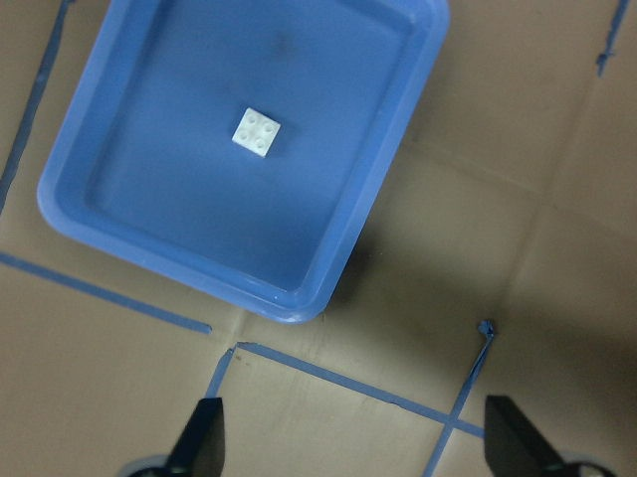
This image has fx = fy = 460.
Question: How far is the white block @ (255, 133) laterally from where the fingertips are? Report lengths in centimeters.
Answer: left: 7.2 centimeters

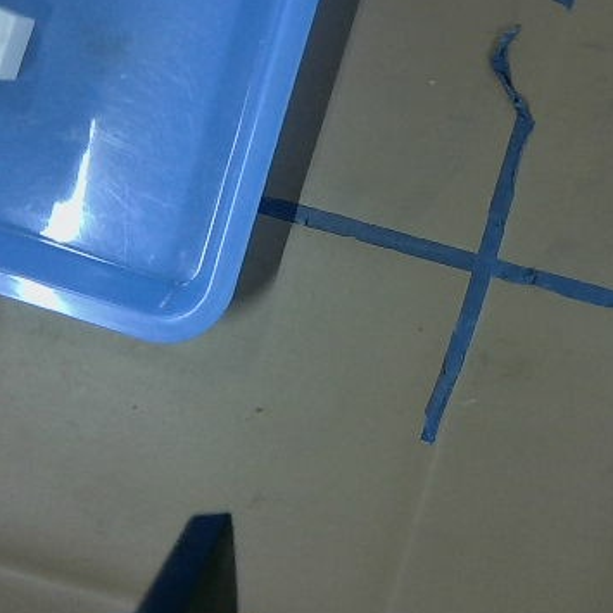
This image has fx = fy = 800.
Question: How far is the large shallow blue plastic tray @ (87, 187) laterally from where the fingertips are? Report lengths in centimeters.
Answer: left: 18.2 centimeters

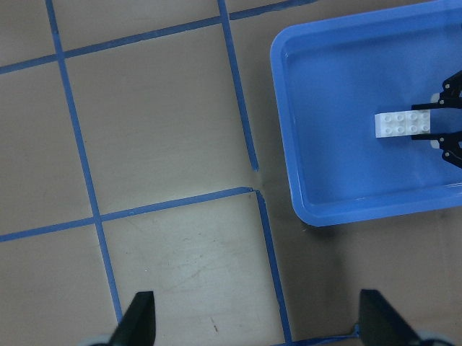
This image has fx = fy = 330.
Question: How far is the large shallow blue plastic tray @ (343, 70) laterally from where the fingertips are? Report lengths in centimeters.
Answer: right: 14.0 centimeters

